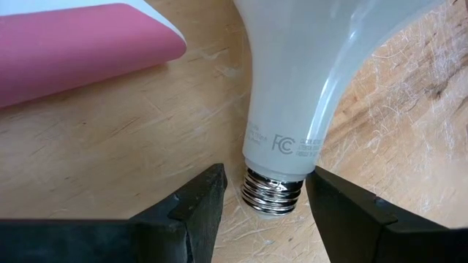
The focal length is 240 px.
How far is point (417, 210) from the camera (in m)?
0.187
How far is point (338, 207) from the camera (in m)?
0.074
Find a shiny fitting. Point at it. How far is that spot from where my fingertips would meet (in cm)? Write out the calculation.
Where the fingertips would meet: at (258, 175), depth ≈ 11.0 cm
Shiny fitting: at (270, 196), depth ≈ 9.8 cm
Forward = object depth - fingertip depth = 9.8 - 11.0 = -1.2 cm
Right of the fingertips ≈ 0.4 cm
Down from the fingertips ≈ 0.7 cm
Distance = √(forward² + right² + down²) = √((-1.2)² + 0.4² + 0.7²) = 1.4 cm
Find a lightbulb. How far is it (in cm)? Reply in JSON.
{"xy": [314, 36], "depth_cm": 8.0}
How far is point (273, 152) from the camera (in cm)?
9.2
